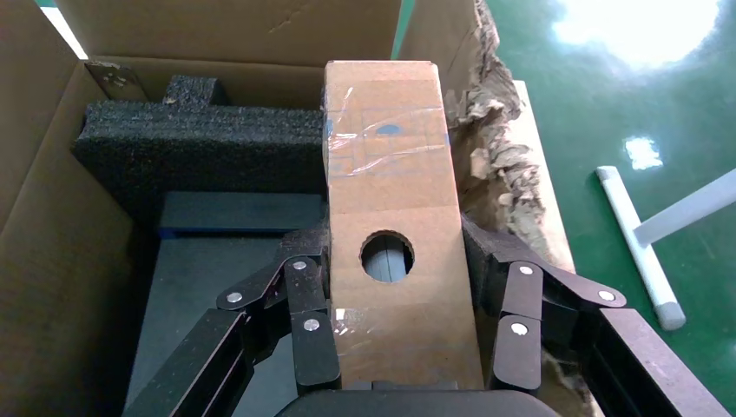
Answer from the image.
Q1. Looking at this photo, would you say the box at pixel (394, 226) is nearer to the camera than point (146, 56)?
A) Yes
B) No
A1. A

